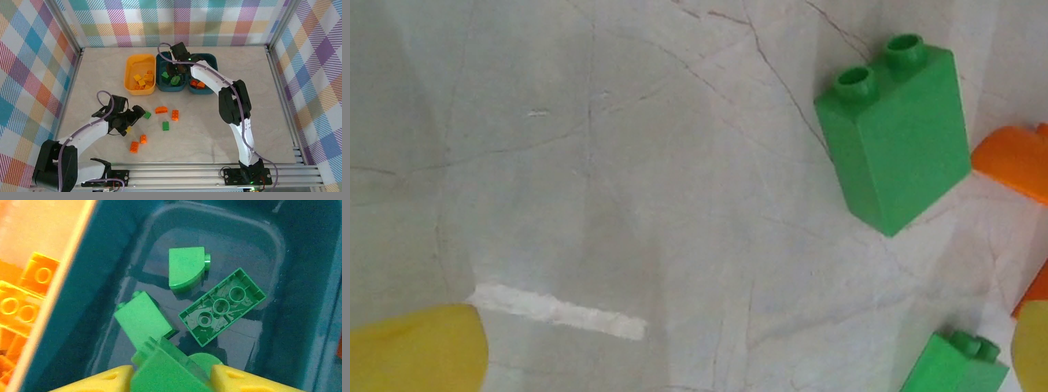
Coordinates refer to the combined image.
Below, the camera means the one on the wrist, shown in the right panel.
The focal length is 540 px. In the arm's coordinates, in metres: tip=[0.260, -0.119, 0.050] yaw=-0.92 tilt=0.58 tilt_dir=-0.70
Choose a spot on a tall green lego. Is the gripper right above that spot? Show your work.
Tall green lego: at (896, 140)
Where the gripper would land: (664, 244)
Offset right in the picture ≈ 0.052 m
Offset up in the picture ≈ 0.020 m
Picture right, in the arm's axes = (cos(yaw), sin(yaw)) = (cos(-0.92), sin(-0.92)) = (0.606, -0.796)
Picture up, in the arm's axes = (-sin(yaw), cos(yaw)) = (0.796, 0.606)
Move = offset right × picture right + offset up × picture up = 0.052 × (0.606, -0.796) + 0.020 × (0.796, 0.606) = (0.047, -0.029) m
Goal = tip + move = (0.260, -0.119) + (0.047, -0.029) = (0.307, -0.148) m
Length of the move = √(0.047² + (-0.029)²) = 0.055 m
Lined up (within 0.02 m)? 0.055 ≥ 0.02, so no
